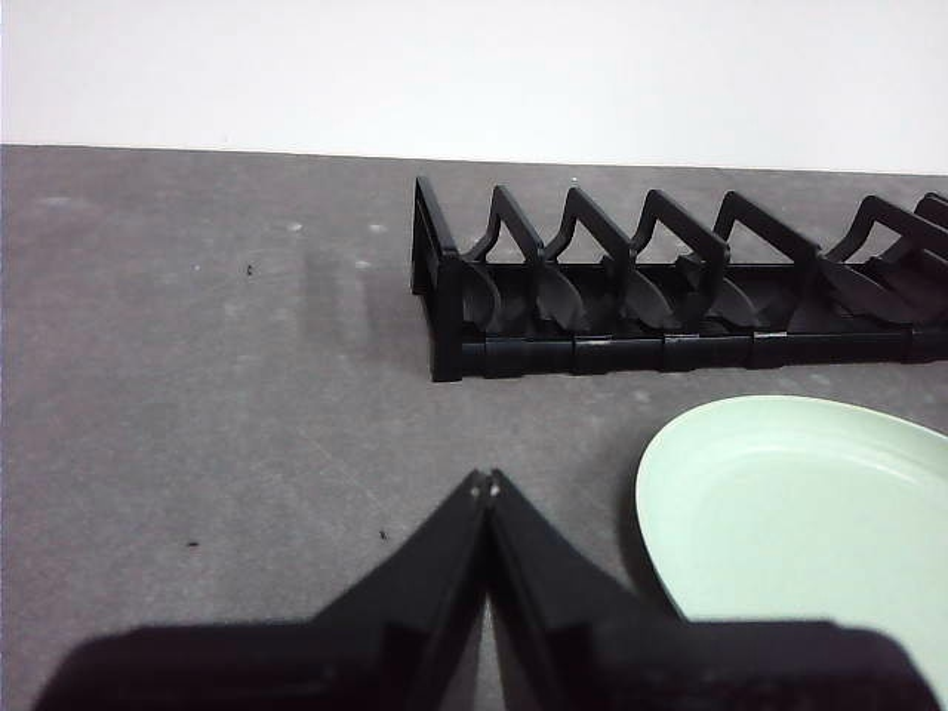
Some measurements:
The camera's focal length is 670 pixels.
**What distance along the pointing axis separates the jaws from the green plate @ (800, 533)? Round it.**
13 cm from the fingertips.

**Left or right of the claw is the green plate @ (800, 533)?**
Pretty sure it's right.

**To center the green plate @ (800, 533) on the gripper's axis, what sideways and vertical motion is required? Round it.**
Move the gripper 14 cm right and 10 cm down.

